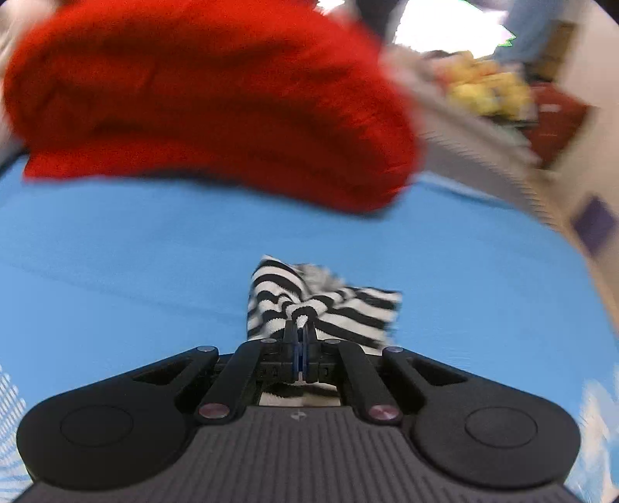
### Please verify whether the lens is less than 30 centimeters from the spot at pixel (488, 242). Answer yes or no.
No

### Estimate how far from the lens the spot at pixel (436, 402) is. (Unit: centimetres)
5.9

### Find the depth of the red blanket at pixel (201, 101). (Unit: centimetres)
22.3

